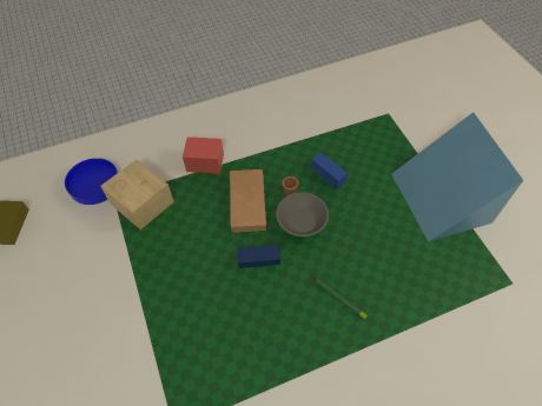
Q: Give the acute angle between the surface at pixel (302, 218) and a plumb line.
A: 90°
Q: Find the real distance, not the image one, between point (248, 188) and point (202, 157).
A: 105 mm
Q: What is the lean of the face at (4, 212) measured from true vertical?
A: 90°
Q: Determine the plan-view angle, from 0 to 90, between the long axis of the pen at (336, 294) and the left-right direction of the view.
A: 41°
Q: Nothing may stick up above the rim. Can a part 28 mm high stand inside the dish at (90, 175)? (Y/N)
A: N
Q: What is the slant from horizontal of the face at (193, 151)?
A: 2°
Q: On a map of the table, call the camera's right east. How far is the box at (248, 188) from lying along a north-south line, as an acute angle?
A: 2°
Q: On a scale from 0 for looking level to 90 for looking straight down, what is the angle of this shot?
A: 56°
